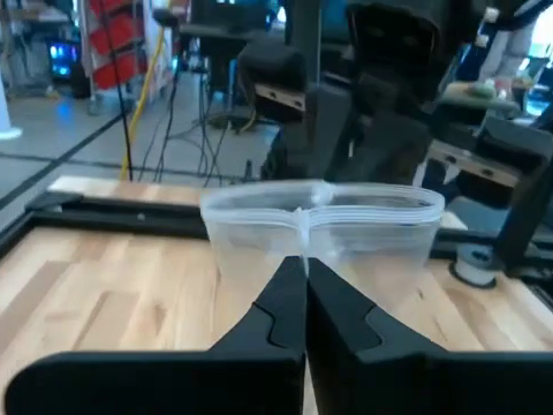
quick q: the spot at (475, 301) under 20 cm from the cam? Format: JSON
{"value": false}
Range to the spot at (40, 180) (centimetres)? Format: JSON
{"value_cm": 231.1}
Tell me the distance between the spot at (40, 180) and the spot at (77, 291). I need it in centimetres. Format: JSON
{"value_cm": 228.5}
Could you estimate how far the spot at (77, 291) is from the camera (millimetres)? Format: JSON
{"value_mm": 424}
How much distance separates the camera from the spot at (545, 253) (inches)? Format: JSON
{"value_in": 24.3}
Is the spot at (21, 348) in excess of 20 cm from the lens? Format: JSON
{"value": true}
